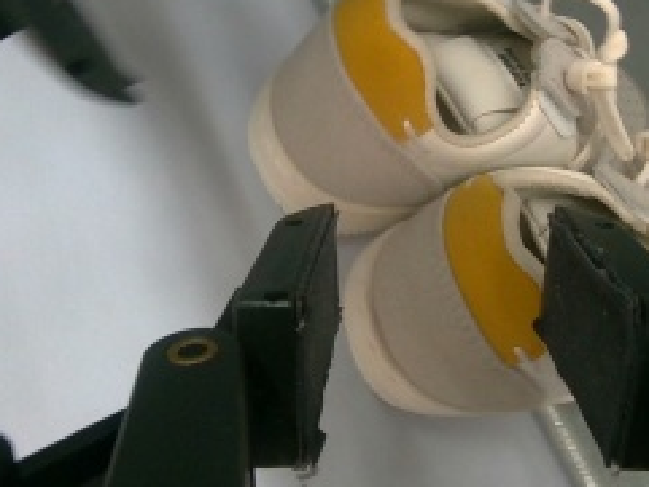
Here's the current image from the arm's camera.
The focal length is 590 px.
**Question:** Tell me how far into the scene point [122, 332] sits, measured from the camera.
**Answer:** 182mm, roughly.

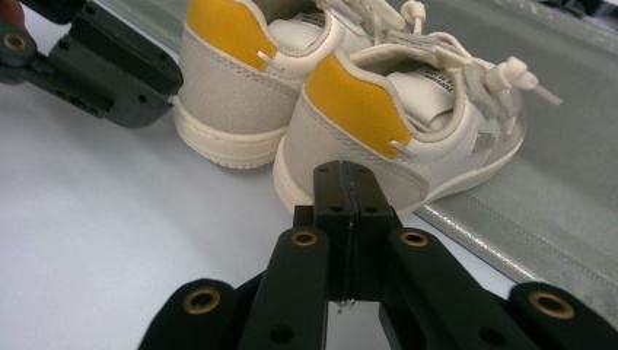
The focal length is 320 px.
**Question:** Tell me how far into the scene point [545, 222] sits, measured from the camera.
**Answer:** 168mm, roughly.

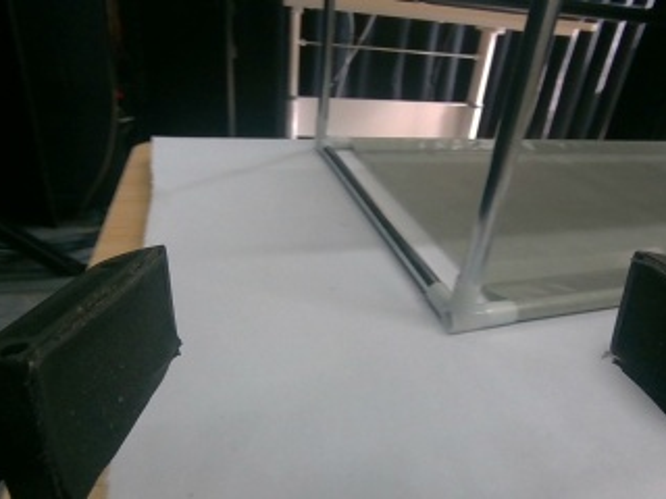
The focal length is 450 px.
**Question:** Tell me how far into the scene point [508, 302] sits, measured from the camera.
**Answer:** 218mm, roughly.

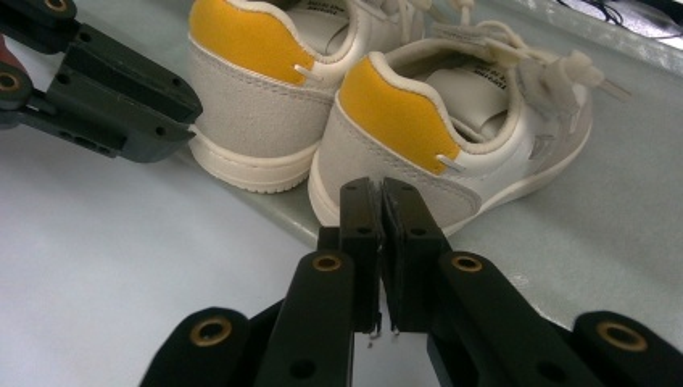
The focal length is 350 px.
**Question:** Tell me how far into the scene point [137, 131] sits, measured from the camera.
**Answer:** 109mm, roughly.

